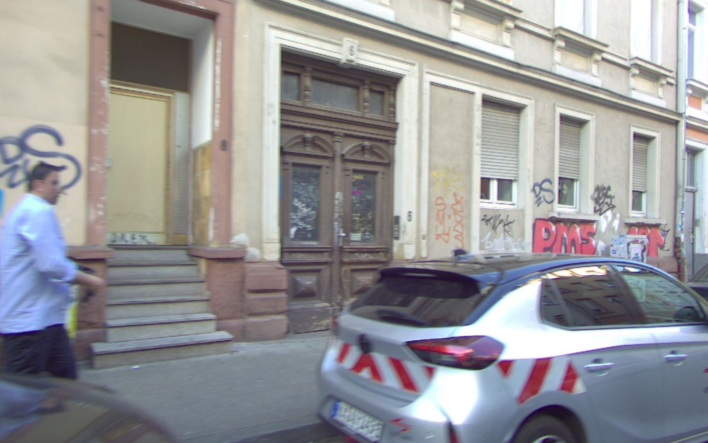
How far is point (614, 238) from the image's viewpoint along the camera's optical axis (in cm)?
1020

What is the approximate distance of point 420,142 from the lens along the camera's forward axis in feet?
24.8

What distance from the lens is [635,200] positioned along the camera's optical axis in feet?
39.6

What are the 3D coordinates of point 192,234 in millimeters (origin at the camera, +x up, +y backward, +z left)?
(-179, -6433, 2215)

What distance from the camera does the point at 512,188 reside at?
921cm

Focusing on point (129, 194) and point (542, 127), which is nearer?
point (129, 194)

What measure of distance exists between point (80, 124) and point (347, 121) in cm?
351

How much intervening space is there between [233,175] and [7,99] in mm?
2392

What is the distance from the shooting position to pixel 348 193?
7254 millimetres

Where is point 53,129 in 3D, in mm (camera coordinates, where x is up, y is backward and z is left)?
(893, -4651, 3038)

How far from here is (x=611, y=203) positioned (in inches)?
423

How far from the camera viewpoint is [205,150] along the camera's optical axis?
5.68 metres

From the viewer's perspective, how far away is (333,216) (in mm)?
6906

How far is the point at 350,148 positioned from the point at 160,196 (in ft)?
8.92

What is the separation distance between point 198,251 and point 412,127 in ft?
11.9

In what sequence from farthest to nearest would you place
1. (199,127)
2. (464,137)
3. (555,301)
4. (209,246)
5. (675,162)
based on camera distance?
1. (675,162)
2. (464,137)
3. (199,127)
4. (209,246)
5. (555,301)

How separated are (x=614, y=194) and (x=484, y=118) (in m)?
4.23

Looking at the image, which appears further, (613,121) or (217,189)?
(613,121)

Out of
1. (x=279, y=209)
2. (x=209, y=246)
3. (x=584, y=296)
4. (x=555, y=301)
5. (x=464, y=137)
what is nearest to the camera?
(x=555, y=301)

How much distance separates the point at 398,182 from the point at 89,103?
431cm

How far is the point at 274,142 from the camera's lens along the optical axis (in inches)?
246

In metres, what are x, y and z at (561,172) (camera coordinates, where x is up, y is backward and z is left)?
(0.95, -10.08, -4.16)

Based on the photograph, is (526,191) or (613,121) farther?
(613,121)
